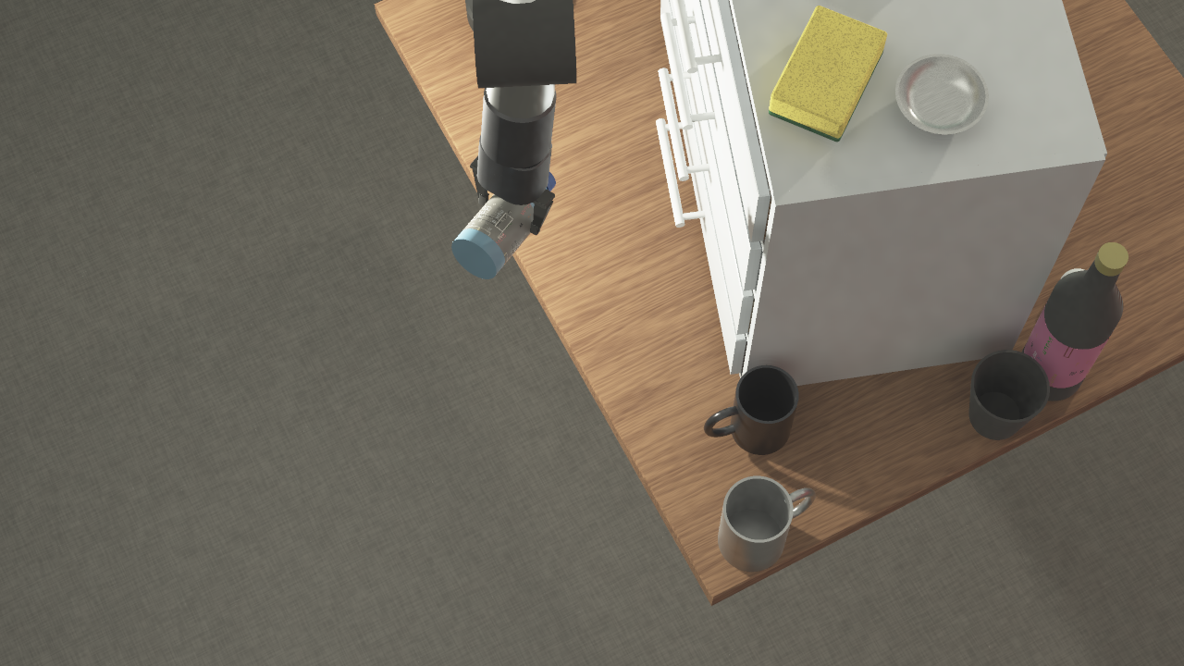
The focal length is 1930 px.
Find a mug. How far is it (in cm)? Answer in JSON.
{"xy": [759, 411], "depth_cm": 219.1}
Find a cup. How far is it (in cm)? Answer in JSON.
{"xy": [1006, 393], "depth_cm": 219.4}
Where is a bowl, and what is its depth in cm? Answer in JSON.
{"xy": [942, 94], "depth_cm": 182.0}
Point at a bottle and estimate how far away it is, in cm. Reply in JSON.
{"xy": [494, 235], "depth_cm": 184.3}
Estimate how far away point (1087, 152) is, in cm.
179.8
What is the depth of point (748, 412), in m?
2.19
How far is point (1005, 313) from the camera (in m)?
2.10
